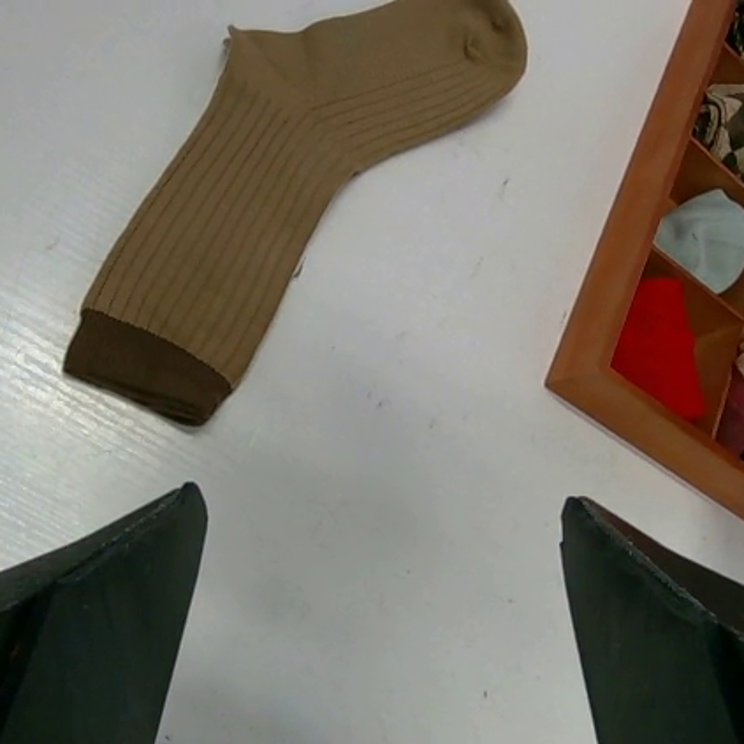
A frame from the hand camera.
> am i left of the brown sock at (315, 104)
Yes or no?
no
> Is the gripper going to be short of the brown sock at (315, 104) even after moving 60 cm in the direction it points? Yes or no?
no
